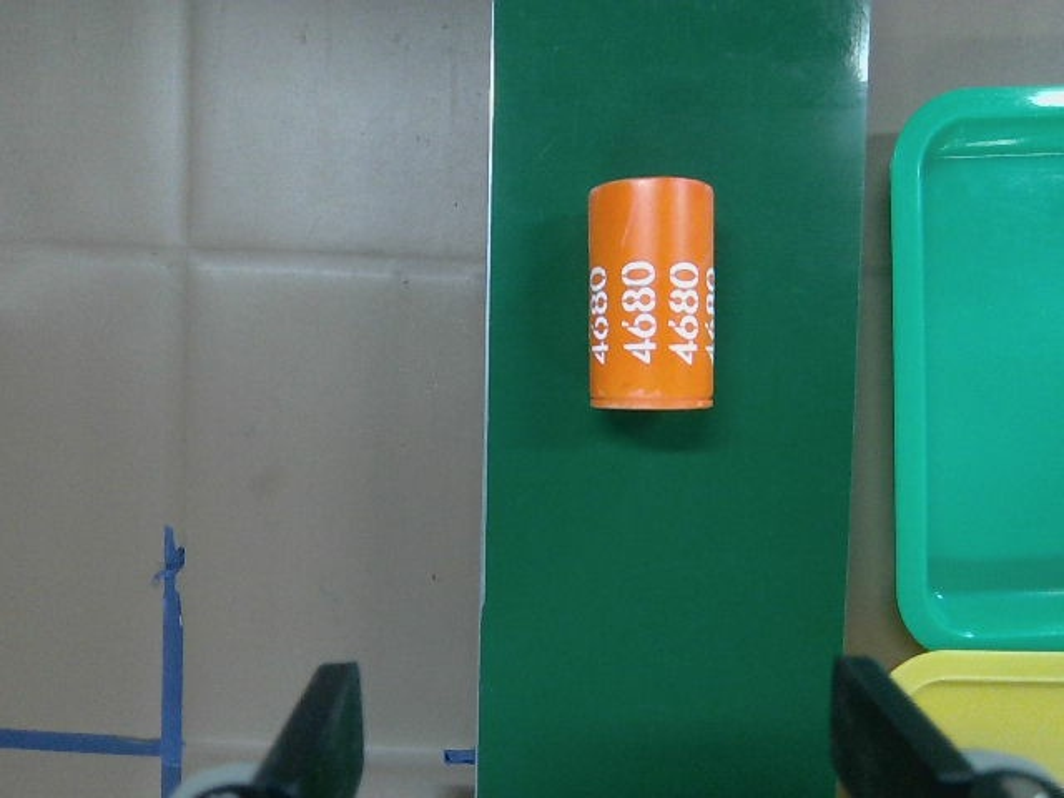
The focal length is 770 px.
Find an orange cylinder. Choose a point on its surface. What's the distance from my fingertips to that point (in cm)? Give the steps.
Where the fingertips would meet: at (594, 682), depth ≈ 16.0 cm
Orange cylinder: at (649, 223), depth ≈ 26.7 cm
Forward = object depth − fingertip depth = 26.7 − 16.0 = 10.7 cm
Right of the fingertips ≈ 2.6 cm
Down from the fingertips ≈ -11.9 cm
Straight-line distance = √(forward² + right² + down²) = √(10.7² + 2.6² + (-11.9)²) = 16.2 cm
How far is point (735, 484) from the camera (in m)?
0.31
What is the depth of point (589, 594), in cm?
31.0
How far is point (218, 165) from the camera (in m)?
0.37
